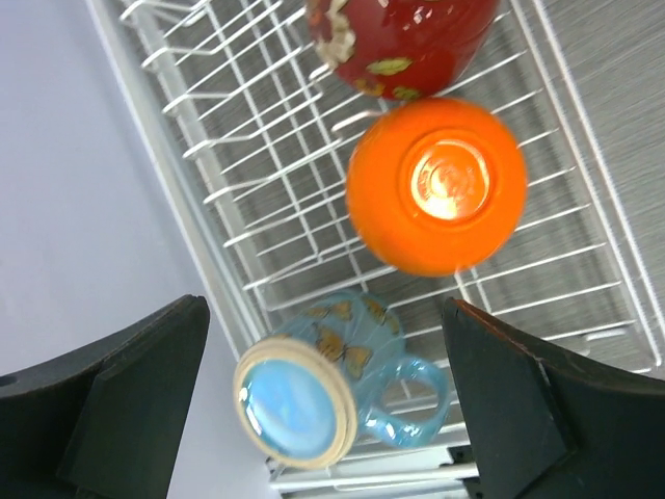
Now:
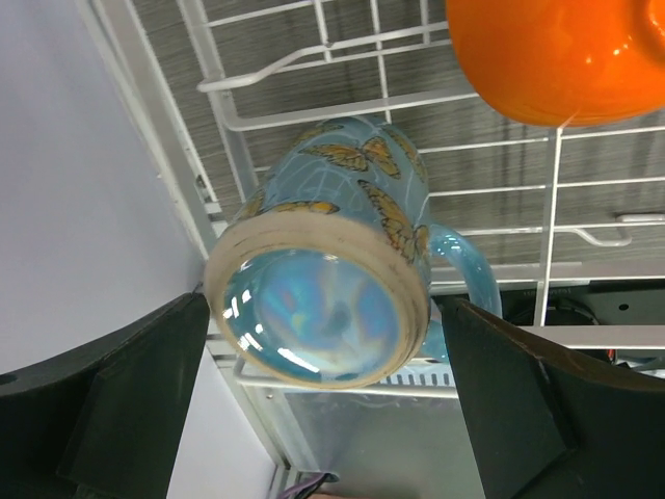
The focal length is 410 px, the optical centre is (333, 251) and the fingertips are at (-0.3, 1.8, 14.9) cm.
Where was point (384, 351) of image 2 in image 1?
[327, 440]
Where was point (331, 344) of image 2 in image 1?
[295, 431]
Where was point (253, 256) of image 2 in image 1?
[252, 365]
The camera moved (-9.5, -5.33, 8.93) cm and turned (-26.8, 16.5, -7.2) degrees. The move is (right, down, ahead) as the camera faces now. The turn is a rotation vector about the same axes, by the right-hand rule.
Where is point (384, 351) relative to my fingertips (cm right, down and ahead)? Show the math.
Match in image 1: (327, 440)
Lens distortion: small
With the camera's turn undone = (327, 440) rotated by (26.8, -16.5, 7.2) degrees = (198, 230)
Shift in x = 198 - 384 = -186 px
Pixels from centre = 198 - 333 = -135 px
Depth = (focal length * move right - pixels from centre * move ahead) / shift = (410 * (-9.5) - (-135) * 8.93) / (-186) = (-3895 - (-1205.55)) / (-186) = -2689.45 / (-186) = 14.5 cm
Right of the camera = (x - centre x) * depth / focal length = (384 - 333) * 14.5 / 410 = 1.8 cm
Down from the camera = (y - centre y) * depth / focal length = (351 - 251) * 14.5 / 410 = 3.5 cm
Offset = (right, down, depth) - fingertips = (1.8, 3.5, 14.5) - (-0.3, 1.8, 14.9) = (2.1, 1.7, -0.4) cm
Between the fingers? maybe
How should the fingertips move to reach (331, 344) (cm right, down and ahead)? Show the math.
Match in image 1: (295, 431)
Lens distortion: small
With the camera's turn undone = (295, 431) rotated by (26.8, -16.5, 7.2) degrees = (165, 220)
Shift in x = 165 - 331 = -166 px
Pixels from centre = 165 - 333 = -168 px
Depth = (focal length * move right - pixels from centre * move ahead) / shift = (410 * (-9.5) - (-168) * 8.93) / (-166) = (-3895 - (-1500.24)) / (-166) = -2394.76 / (-166) = 14.4 cm
Right of the camera = (x - centre x) * depth / focal length = (331 - 333) * 14.4 / 410 = -0.1 cm
Down from the camera = (y - centre y) * depth / focal length = (344 - 251) * 14.4 / 410 = 3.3 cm
Offset = (right, down, depth) - fingertips = (-0.1, 3.3, 14.4) - (-0.3, 1.8, 14.9) = (0.2, 1.5, -0.5) cm
Between the fingers? yes
